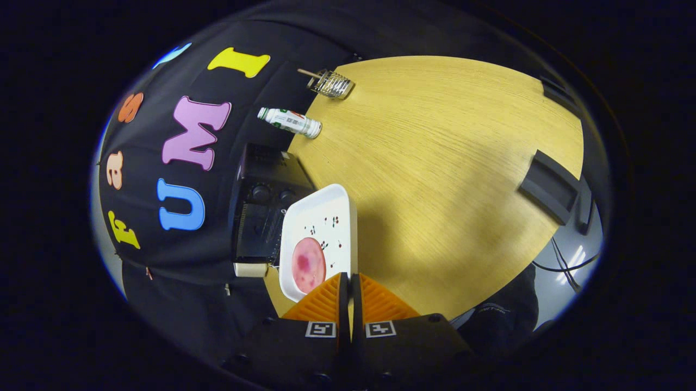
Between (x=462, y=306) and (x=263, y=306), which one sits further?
(x=263, y=306)

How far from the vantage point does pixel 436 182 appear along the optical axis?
23.0cm

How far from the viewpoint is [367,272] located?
0.294m

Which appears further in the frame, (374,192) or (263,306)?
(263,306)

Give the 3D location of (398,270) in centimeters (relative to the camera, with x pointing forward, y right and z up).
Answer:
(25.0, 7.0, -12.1)

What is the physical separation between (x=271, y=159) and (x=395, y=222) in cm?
38.0

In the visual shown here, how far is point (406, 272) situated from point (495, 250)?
135 millimetres

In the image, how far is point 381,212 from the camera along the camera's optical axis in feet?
0.964

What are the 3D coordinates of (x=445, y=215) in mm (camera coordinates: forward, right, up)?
(214, 123, -20)

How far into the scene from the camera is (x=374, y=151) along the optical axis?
326mm

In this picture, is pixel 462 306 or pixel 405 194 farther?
pixel 405 194

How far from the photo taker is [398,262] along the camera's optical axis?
0.830 ft

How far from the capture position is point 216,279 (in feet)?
2.666

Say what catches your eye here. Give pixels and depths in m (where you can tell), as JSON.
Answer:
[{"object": "oven", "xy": [261, 212], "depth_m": 0.387}, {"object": "plate", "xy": [321, 217]}]

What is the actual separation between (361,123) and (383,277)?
14.34 inches

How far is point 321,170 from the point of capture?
456 mm

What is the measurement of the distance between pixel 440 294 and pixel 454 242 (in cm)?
8.7

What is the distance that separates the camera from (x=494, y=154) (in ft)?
0.551
